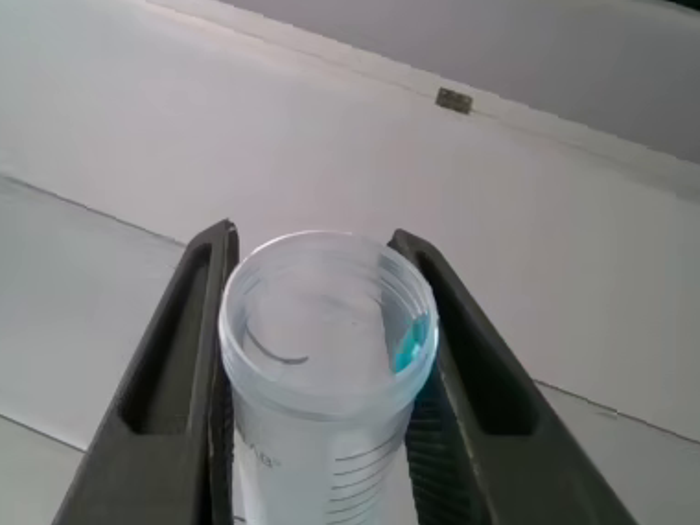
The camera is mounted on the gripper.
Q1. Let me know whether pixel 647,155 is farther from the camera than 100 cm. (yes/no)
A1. no

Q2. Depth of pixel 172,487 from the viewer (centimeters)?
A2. 6.8 cm

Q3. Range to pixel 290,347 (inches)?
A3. 4.0 in

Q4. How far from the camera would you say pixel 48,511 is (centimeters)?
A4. 99.8 cm

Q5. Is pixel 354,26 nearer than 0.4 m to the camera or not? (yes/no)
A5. no

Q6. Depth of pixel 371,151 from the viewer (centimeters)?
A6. 84.8 cm

